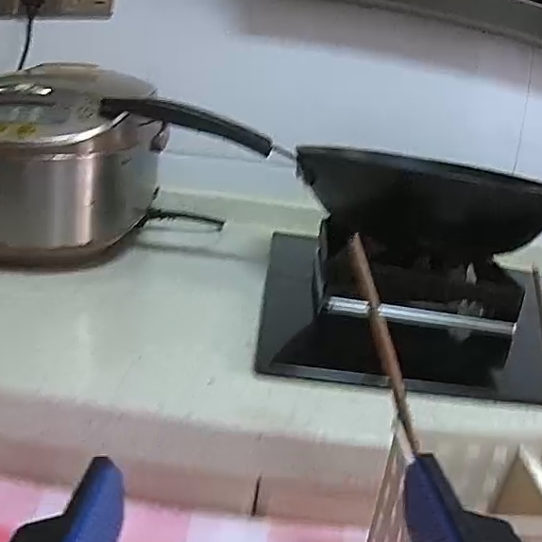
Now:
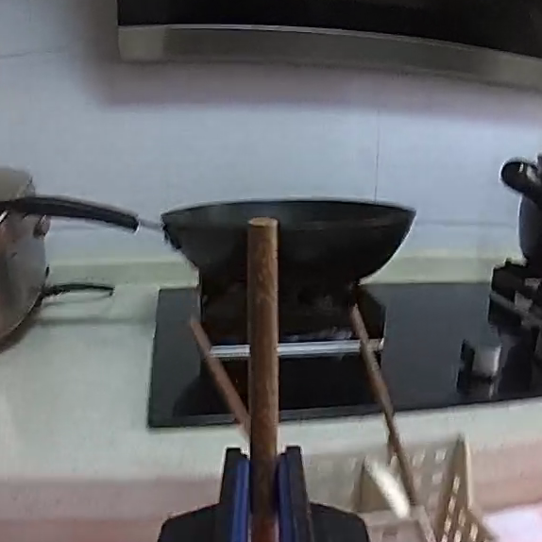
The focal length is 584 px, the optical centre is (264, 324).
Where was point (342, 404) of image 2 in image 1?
[471, 384]
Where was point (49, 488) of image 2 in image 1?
[128, 423]
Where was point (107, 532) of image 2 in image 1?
[183, 483]
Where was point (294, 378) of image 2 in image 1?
[419, 347]
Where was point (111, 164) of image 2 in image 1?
[240, 94]
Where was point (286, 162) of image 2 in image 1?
[425, 124]
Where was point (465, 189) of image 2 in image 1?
out of view
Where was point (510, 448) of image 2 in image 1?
out of view
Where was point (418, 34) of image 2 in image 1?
out of view
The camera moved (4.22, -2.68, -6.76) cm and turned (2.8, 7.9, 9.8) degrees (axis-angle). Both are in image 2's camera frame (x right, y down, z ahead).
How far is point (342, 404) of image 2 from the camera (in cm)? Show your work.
In image 1: (471, 384)
Lens distortion: too large to triangulate
Estimated depth ≈ 54.0 cm
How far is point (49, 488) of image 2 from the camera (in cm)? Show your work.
In image 1: (128, 423)
Lens distortion: too large to triangulate
Estimated depth ≈ 42.0 cm
